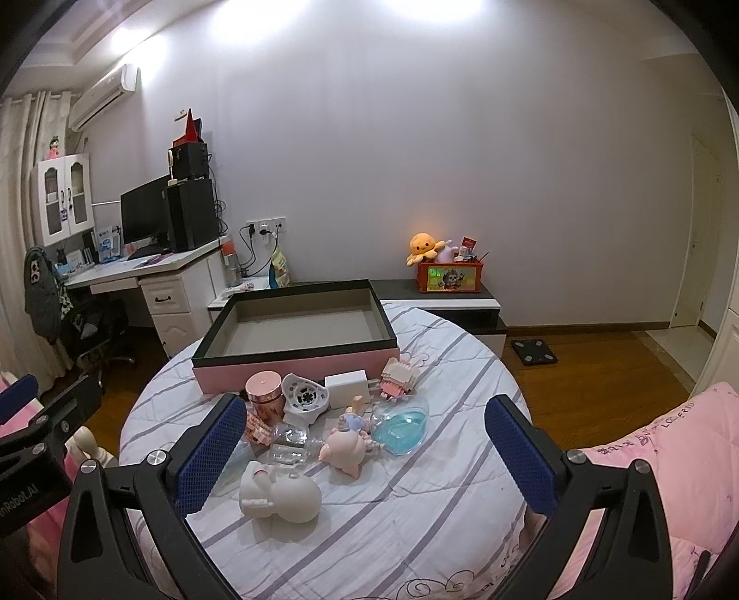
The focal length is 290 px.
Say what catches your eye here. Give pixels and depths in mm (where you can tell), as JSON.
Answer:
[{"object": "pink doll", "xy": [347, 448], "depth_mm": 245}, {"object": "blue clear dish", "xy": [400, 427]}, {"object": "rose-gold jar", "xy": [263, 393], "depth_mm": 292}, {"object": "white block", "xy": [347, 382], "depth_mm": 325}, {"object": "white figurine", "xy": [280, 494], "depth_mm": 188}]

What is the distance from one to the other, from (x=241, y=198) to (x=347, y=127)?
28.45 inches

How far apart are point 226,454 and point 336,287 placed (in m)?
0.489

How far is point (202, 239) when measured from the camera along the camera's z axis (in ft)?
4.356

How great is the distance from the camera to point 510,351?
158.8cm

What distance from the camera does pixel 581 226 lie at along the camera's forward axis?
1.370 metres

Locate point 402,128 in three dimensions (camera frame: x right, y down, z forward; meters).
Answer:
(0.200, -0.988, 1.250)

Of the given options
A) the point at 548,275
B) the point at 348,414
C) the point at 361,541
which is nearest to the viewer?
the point at 361,541

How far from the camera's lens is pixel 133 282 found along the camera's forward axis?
1109 mm

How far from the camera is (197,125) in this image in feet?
3.624

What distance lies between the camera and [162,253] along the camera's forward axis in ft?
4.248

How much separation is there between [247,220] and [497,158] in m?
1.472

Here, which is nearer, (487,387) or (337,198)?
(487,387)

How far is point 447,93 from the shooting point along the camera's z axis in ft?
3.703

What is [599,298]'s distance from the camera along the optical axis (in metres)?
1.568

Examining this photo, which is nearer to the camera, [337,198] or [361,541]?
[361,541]

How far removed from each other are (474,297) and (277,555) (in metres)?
1.378

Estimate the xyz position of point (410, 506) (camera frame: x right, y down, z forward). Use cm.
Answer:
(4.1, 16.7, 20.8)
